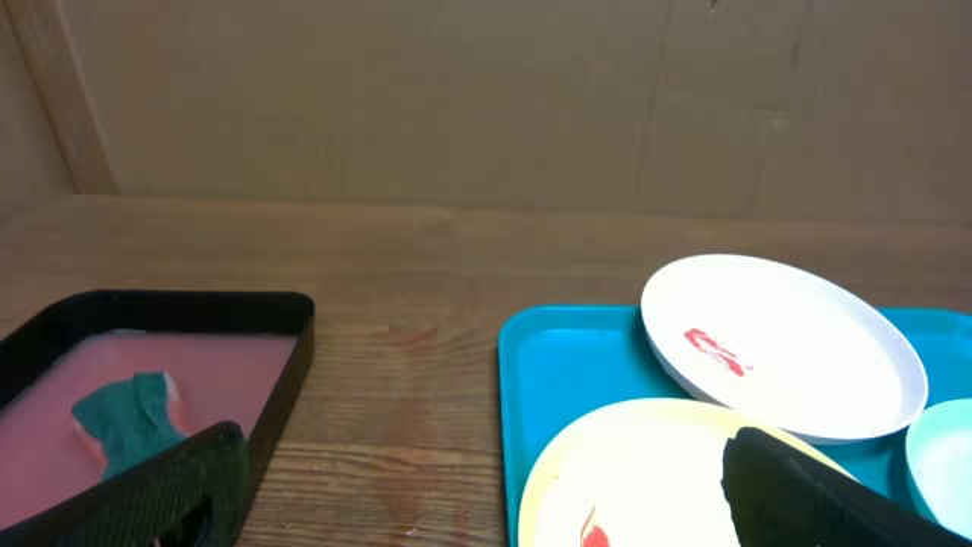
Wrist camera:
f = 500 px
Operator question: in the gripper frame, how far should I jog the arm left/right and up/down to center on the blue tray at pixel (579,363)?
right: 6.7 cm, then down: 14.5 cm
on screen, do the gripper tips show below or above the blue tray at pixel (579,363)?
below
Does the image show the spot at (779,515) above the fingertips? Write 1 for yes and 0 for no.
0
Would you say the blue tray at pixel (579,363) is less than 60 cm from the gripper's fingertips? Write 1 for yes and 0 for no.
1
